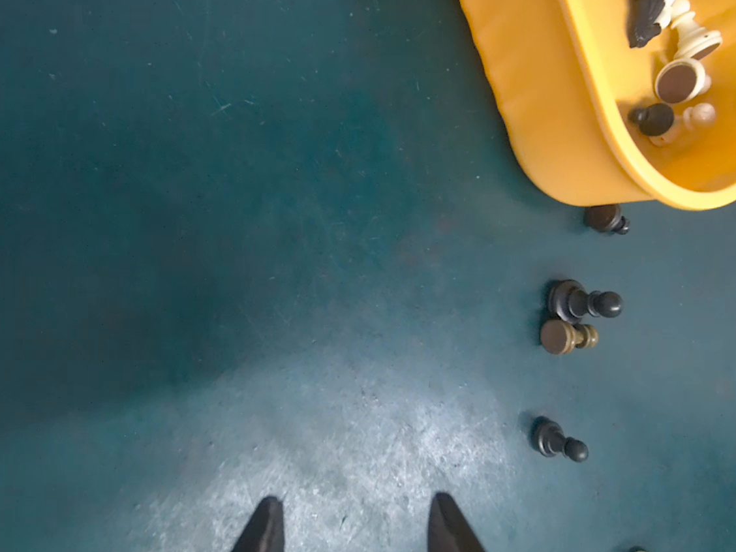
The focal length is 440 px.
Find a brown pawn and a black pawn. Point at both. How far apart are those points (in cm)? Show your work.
Brown pawn: pixel (566, 337), depth: about 20.0 cm
Black pawn: pixel (552, 443), depth: about 20.3 cm
Difference across the image: about 4.7 cm
Depth difference = 20.3 - 20.0 = 0.3 cm
Total distance = sqrt(difference across the image^2 + depth difference^2) = sqrt(4.7^2 + 0.3^2) = 4.7 cm
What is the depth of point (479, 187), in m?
0.205
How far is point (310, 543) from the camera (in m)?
0.175
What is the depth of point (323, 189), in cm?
18.1
